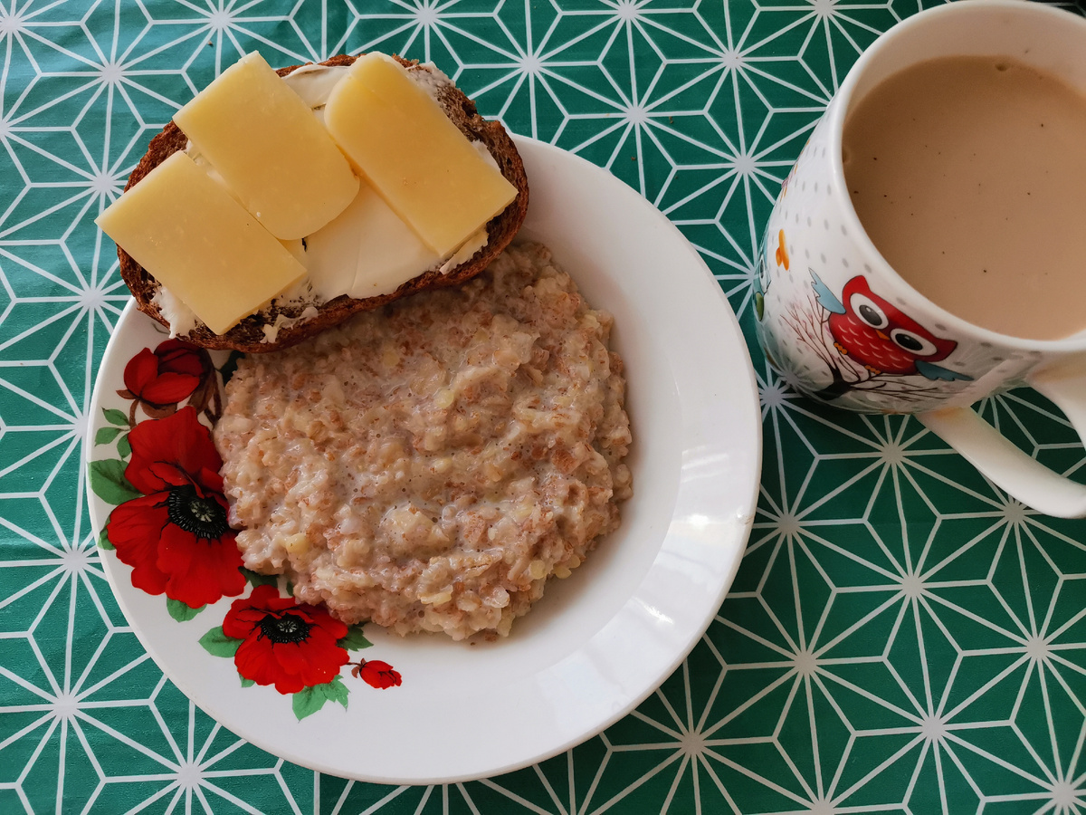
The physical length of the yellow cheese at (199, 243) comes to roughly 5.1 cm.
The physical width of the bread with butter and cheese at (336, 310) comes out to 7.6 cm.
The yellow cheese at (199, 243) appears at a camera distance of 28.7 cm.
